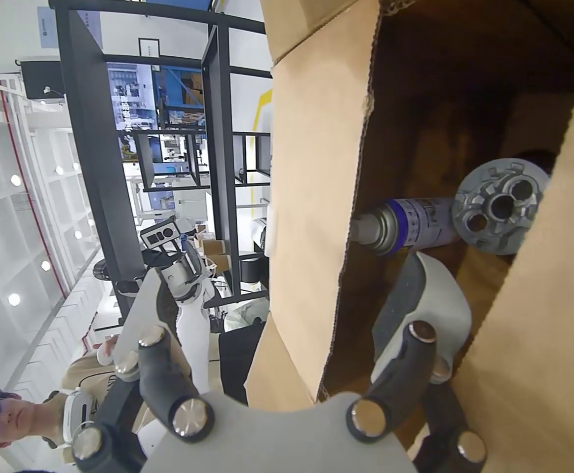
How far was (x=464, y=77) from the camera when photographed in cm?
14.6

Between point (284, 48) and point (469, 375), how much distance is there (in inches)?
7.82

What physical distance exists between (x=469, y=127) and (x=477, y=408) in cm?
21.1

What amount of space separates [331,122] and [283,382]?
218 mm

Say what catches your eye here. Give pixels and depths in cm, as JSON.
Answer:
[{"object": "grey metal disc", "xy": [497, 206], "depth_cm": 13.3}, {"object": "spray can", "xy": [405, 224], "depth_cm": 16.3}]

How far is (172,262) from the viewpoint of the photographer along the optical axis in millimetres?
435

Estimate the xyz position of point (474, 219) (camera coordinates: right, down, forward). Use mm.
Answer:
(122, -10, 150)

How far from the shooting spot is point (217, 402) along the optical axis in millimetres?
58

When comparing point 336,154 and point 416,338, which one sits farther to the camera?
point 336,154

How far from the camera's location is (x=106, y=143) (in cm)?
64.7

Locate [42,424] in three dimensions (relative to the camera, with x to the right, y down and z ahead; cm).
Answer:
(-72.7, 55.8, 62.5)

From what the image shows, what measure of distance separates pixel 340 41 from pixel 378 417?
0.142 m

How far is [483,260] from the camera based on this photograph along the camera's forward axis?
194 mm

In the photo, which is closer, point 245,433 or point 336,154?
point 245,433

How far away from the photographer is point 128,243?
726 mm

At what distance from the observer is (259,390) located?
25.3 centimetres

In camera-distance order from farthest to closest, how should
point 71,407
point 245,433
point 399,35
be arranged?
point 71,407, point 399,35, point 245,433

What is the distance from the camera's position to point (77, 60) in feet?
1.627
